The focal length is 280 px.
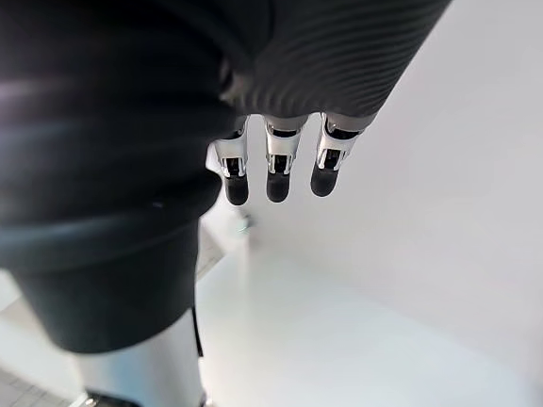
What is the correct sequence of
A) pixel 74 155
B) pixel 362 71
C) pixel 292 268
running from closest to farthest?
pixel 74 155
pixel 362 71
pixel 292 268

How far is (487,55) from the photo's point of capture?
0.54 m

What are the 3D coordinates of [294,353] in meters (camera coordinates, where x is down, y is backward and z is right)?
(0.520, -0.961, 0.079)

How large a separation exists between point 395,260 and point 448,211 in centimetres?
24.0

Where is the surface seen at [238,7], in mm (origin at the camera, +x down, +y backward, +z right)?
(-33, -50, -6)

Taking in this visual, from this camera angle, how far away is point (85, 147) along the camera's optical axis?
44 millimetres

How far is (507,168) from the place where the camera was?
62.0 centimetres

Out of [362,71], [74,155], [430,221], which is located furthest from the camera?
[430,221]

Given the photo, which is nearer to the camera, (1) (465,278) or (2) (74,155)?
(2) (74,155)

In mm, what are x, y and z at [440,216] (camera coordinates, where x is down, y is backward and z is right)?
(34, -748, 439)

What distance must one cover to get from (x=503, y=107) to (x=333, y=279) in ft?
2.44

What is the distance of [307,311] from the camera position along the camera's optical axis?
3.387ft

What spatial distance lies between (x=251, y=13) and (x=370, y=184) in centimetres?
78.9

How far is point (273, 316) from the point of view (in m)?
1.03

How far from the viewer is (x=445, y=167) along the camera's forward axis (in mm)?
678

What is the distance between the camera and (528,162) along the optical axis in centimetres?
59.6

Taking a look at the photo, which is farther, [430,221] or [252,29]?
[430,221]

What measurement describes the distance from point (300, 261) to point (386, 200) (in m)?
0.46

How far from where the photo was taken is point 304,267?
112.8 cm

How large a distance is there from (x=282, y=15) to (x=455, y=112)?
69.6cm

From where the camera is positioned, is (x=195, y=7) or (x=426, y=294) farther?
(x=426, y=294)

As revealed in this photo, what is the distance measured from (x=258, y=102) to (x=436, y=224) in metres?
0.82

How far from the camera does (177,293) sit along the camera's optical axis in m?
0.06
